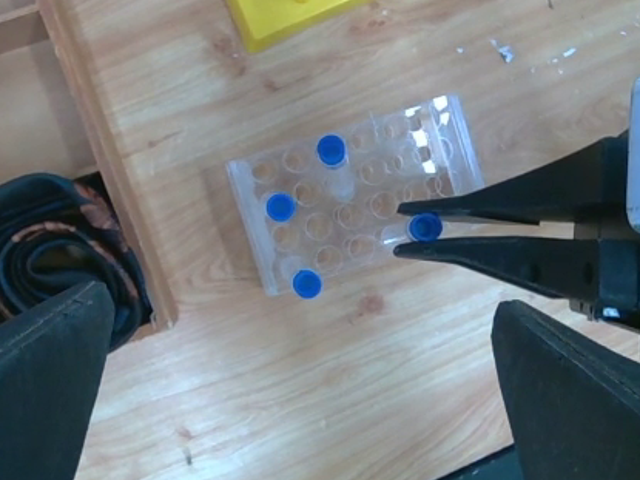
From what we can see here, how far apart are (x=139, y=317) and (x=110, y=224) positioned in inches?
2.00

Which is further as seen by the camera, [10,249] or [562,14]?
[562,14]

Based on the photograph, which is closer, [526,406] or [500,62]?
[526,406]

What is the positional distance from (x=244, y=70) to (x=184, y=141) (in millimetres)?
54

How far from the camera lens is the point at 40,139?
14.30 inches

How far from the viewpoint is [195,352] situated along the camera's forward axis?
0.386 meters

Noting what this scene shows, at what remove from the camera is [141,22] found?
37.1 cm

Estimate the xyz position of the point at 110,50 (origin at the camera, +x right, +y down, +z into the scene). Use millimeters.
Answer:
(-119, -107, 369)

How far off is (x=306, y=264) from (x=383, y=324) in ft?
0.203

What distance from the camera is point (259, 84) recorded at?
0.383 metres

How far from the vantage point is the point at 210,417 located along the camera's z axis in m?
0.389

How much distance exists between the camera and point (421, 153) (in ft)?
1.300

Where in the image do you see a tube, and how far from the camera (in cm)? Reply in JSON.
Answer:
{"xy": [426, 226], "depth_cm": 30.0}

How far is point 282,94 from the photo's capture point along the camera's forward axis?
1.265ft

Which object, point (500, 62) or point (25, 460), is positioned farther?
point (500, 62)

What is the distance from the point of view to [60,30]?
32.3cm

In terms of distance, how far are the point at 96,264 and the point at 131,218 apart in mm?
30

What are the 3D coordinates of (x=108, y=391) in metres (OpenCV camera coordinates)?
(-0.121, 0.086, 0.379)
